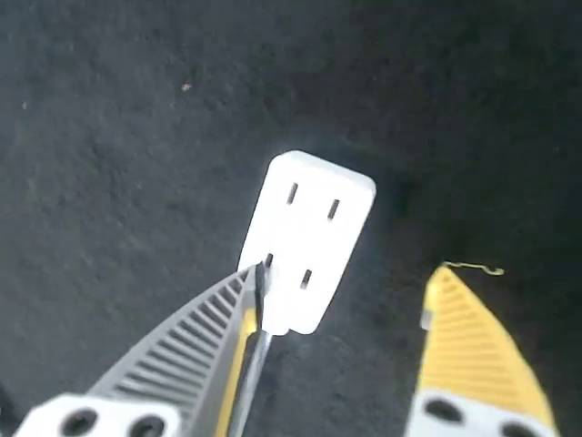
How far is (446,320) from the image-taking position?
0.099 m

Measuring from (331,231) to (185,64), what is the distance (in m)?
0.075

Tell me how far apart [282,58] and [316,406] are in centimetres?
12.1

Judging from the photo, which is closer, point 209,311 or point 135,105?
point 209,311

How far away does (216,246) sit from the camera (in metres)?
0.147

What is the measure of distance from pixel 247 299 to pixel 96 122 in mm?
88

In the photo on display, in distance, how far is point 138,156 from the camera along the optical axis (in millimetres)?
147

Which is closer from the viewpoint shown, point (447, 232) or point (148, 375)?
point (148, 375)

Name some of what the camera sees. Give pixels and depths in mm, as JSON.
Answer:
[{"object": "white outlet socket block", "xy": [309, 232], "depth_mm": 118}]

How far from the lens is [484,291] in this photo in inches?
5.21

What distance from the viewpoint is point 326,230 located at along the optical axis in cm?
11.7

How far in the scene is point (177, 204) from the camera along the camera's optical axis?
147 millimetres

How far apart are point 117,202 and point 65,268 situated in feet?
0.118

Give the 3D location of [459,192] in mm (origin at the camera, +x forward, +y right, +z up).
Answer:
(128, 55, 6)

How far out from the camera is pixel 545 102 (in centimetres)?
12.0

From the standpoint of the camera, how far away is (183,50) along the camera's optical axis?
138 mm

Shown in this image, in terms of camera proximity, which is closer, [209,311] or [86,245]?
[209,311]

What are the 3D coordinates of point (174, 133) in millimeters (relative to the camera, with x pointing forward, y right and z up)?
(144, -37, 28)
